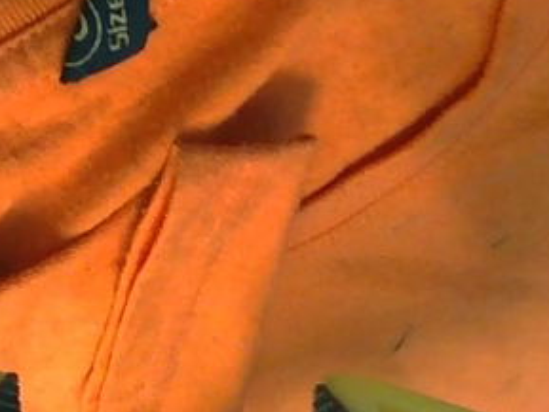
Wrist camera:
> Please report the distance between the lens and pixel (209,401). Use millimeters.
About 210 millimeters from the camera.
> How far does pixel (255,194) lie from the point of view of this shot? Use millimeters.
144 millimeters.
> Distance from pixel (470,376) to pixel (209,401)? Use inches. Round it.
About 5 inches apart.
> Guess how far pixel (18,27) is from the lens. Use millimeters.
I'd say 107 millimeters.
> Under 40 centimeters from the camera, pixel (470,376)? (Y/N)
Y
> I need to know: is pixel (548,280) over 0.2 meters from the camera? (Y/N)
Y
